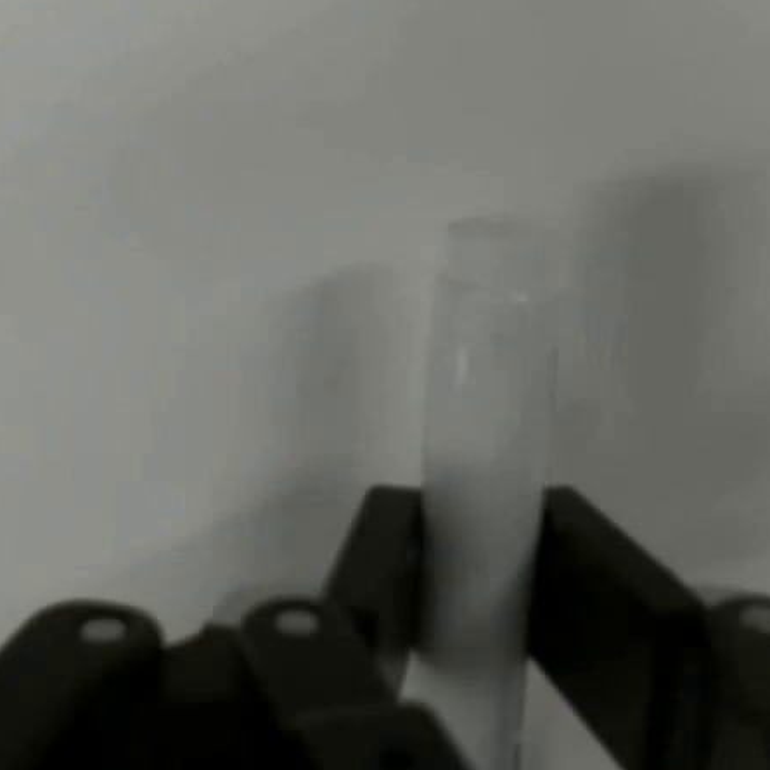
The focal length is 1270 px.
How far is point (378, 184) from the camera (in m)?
0.17
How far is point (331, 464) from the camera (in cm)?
18.8
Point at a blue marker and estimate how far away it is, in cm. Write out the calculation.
Location: (488, 376)
Opposite edges: (425, 513), (538, 522)
Size in the image = sqrt((538 - 425)^2 + (522 - 513)^2) = 113 px
Real size: about 1.4 cm
Distance from the camera = focal length * real size / size in the image = 1270 * 1.4 / 113 = 15.7 cm
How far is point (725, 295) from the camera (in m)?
0.18
